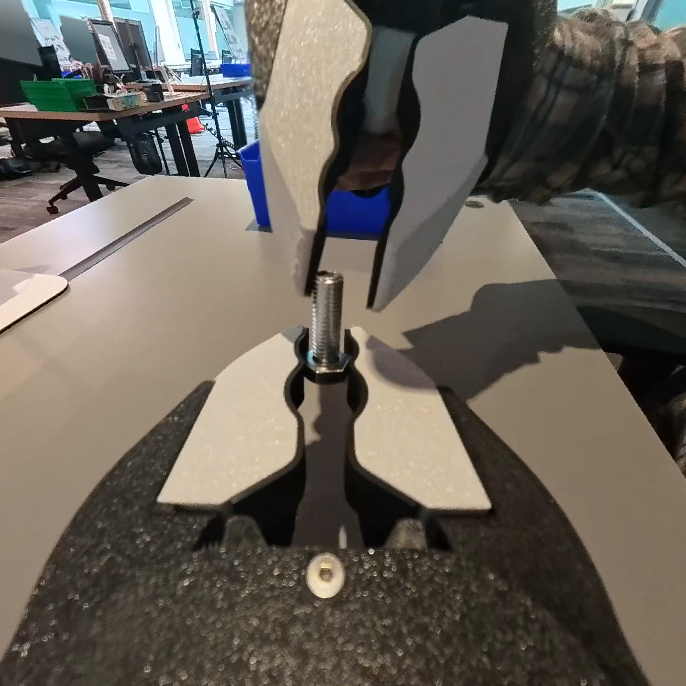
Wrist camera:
The spot at pixel (x=428, y=285) or the silver bolt seen at (x=326, y=320): which one is nearer the camera? Answer in a sentence.
The nearer one is the silver bolt seen at (x=326, y=320).
how far away is the hex nut seen at (x=326, y=365) from the silver bolt seen at (x=326, y=320)
Tell me briefly.
Estimated: 1.7 centimeters.
Depth reading at the grey table seen at (x=111, y=344)? Answer in a sentence.
It's about 29.4 centimeters away.
Is the blue bin seen at (x=354, y=212) more than 31 centimeters from where the picture was taken?
Yes
